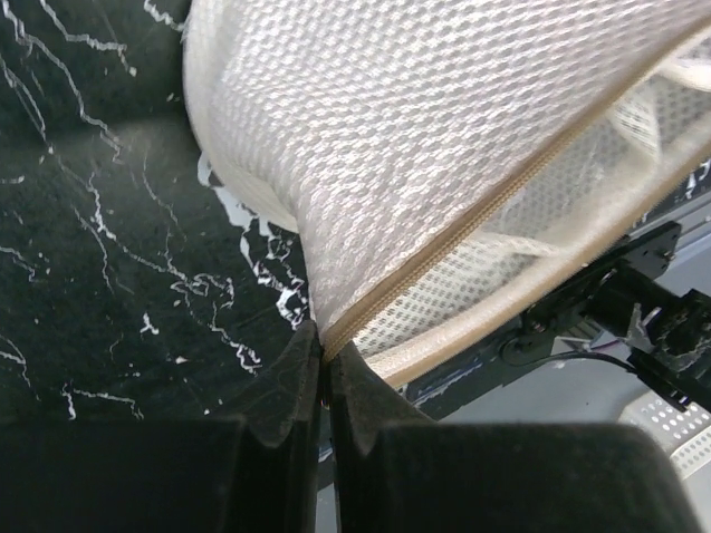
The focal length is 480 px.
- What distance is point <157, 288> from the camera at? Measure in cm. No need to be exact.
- about 25 centimetres
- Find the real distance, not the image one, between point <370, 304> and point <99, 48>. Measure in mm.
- about 158 millimetres
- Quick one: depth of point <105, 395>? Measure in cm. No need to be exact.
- about 27 centimetres
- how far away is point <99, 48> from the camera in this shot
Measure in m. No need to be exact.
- about 0.18 metres
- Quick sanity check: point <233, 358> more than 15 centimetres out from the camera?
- yes
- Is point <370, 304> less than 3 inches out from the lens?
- no
